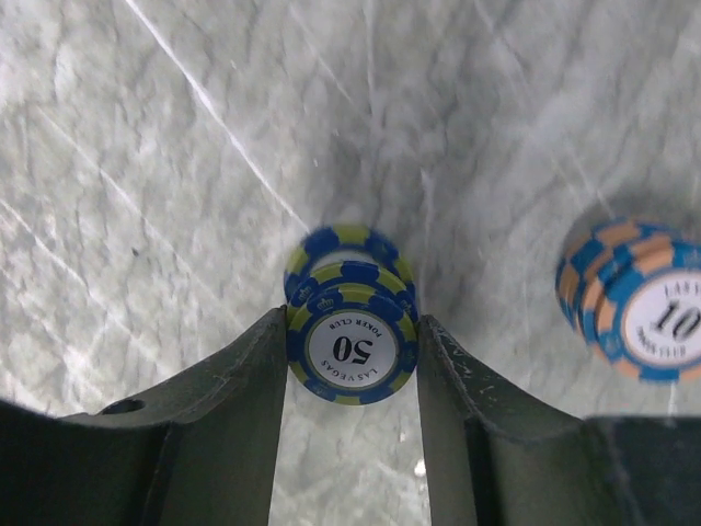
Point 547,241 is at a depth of 13.9 cm.
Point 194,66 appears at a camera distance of 13.2 cm.
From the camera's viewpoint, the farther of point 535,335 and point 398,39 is point 535,335.
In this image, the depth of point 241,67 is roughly 13.1 cm.
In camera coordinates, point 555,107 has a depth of 12.5 cm.
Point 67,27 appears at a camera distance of 13.3 cm.
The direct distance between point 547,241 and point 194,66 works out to 11.3 cm.
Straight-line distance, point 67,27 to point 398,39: 9.0 cm.
